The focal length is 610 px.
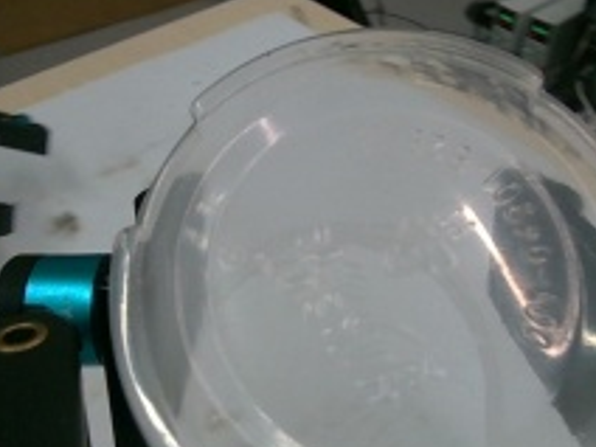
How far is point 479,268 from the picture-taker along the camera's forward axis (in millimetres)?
81

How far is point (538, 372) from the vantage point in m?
0.08

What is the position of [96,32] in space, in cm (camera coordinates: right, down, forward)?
(-63.5, -60.4, 188.4)

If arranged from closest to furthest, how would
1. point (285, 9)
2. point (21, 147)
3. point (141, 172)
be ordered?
1. point (21, 147)
2. point (141, 172)
3. point (285, 9)

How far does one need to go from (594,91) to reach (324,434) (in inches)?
70.68

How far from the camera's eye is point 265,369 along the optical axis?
7.7cm

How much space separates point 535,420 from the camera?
74mm

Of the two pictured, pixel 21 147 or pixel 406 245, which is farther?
pixel 21 147

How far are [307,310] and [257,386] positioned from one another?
1.1 cm

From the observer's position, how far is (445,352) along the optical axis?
7.9 centimetres

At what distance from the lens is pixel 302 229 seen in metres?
0.08

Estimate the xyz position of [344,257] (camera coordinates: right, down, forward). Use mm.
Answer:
(6, 4, 82)

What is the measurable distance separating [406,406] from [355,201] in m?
0.03

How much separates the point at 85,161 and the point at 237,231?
0.48 meters

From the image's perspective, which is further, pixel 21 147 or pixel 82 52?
pixel 82 52

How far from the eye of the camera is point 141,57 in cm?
64.8

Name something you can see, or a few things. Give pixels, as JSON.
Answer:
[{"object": "clear plastic cup", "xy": [394, 290]}]

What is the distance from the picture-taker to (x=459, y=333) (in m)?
0.08
